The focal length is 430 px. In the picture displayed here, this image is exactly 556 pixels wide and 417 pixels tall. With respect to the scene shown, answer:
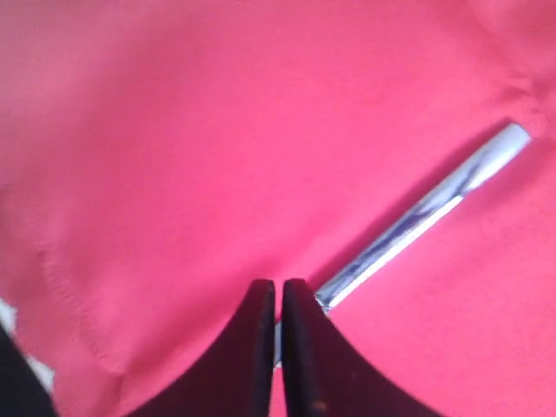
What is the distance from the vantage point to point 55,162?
0.694ft

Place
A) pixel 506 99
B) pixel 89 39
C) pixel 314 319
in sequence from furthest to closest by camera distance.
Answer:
pixel 89 39 → pixel 506 99 → pixel 314 319

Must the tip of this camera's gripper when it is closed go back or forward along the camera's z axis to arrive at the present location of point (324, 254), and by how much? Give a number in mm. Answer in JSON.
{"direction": "forward", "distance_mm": 75}

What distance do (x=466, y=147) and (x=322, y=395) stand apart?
144 millimetres

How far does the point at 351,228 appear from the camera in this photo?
0.192 meters

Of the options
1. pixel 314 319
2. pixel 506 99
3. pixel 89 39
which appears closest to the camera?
pixel 314 319

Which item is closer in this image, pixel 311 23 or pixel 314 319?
pixel 314 319

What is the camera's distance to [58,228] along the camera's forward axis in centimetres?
21.5

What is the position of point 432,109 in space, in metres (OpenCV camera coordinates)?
(0.065, -0.035, 0.180)

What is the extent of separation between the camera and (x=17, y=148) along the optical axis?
214mm

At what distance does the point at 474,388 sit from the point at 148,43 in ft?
0.695

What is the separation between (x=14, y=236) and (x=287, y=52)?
16.1 cm

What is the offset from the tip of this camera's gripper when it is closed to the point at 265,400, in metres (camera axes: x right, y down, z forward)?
(-0.003, -0.002, -0.055)

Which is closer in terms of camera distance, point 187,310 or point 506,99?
point 506,99

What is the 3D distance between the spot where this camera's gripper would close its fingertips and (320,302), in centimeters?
8.0

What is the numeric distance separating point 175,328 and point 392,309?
4.07 inches

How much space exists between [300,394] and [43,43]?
20.3 centimetres

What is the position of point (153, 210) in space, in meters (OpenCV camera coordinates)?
(-0.059, 0.009, 0.206)

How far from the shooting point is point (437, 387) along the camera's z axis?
0.194m

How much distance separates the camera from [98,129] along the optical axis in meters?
0.206

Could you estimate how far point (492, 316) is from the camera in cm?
18.6

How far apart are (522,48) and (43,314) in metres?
0.250

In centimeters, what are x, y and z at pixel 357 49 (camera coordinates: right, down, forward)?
(3.4, -6.0, 18.3)

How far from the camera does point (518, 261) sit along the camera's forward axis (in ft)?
0.597

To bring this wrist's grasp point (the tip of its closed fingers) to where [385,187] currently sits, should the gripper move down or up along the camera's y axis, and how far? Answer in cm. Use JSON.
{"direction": "up", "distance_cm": 3.6}

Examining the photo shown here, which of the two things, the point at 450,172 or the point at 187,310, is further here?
the point at 187,310

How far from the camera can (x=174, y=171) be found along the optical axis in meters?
0.202
